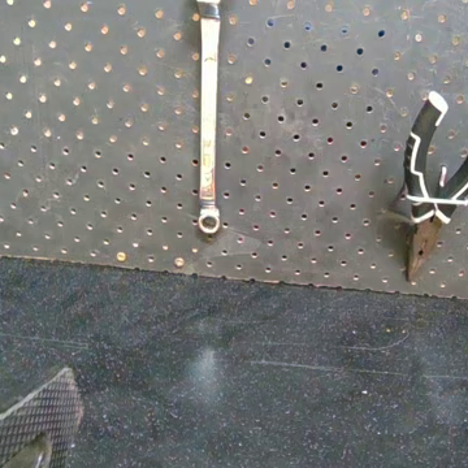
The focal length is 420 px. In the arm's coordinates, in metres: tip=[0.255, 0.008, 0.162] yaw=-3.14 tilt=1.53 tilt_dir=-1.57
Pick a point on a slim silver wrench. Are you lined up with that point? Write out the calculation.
Slim silver wrench: at (207, 202)
Where the gripper would land if lowered straight down: below the image
Offset right in the image ~ -0.062 m
Offset up in the image ~ 0.242 m
Image right, in the arm's axes = (cos(yaw), sin(yaw)) = (cos(-3.14), sin(-3.14)) = (-1.000, -0.002)
Image up, in the arm's axes = (-sin(yaw), cos(yaw)) = (0.002, -1.000)
Move = offset right * image right + offset up * image up = -0.062 * (-1.000, -0.002) + 0.242 * (0.002, -1.000) = (0.062, -0.242) m
Goal = tip + move = (0.255, 0.008) + (0.062, -0.242) = (0.317, -0.234) m
Length of the move = sqrt(0.062**2 + (-0.242)**2) = 0.250 m
Lined up (within 0.02 m)? 0.250 >= 0.02, so no
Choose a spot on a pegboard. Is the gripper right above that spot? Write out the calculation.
Pegboard: at (34, 108)
Where the gripper would land if lowered straight down: below the image
Offset right in the image ~ -0.199 m
Offset up in the image ~ 0.248 m
Image right, in the arm's axes = (cos(yaw), sin(yaw)) = (cos(-3.14), sin(-3.14)) = (-1.000, -0.002)
Image up, in the arm's axes = (-sin(yaw), cos(yaw)) = (0.002, -1.000)
Move = offset right * image right + offset up * image up = -0.199 * (-1.000, -0.002) + 0.248 * (0.002, -1.000) = (0.199, -0.248) m
Goal = tip + move = (0.255, 0.008) + (0.199, -0.248) = (0.454, -0.240) m
Length of the move = sqrt(0.199**2 + (-0.248)**2) = 0.318 m
Lined up (within 0.02 m)? 0.318 >= 0.02, so no
